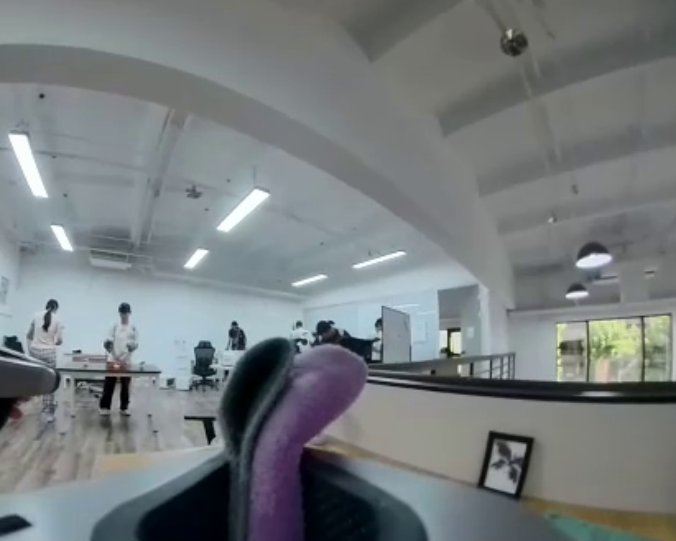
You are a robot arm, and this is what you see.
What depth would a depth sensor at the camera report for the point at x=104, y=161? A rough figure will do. Close to 2.2 metres.
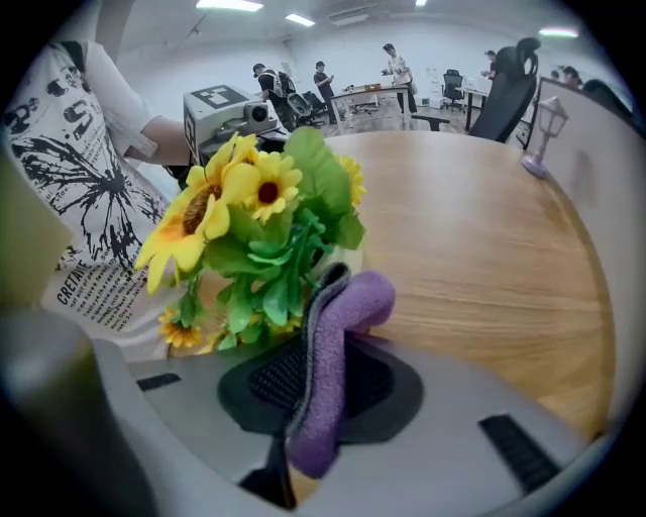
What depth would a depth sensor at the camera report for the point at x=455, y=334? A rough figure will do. Close to 0.1 metres.
